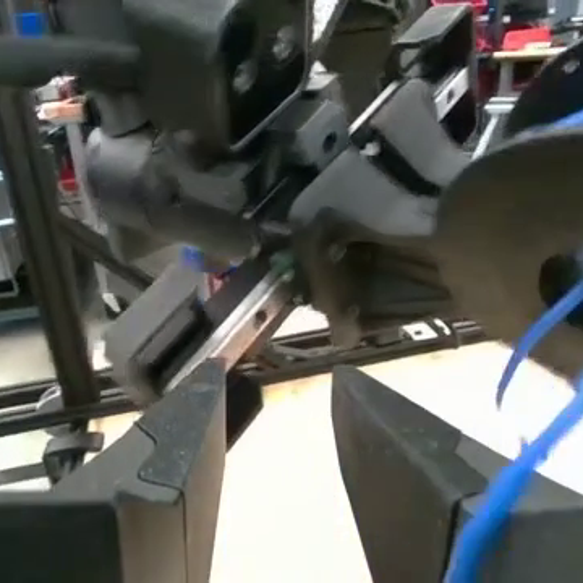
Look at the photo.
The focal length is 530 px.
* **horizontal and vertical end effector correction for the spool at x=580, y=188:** Right: 38 mm, up: 44 mm
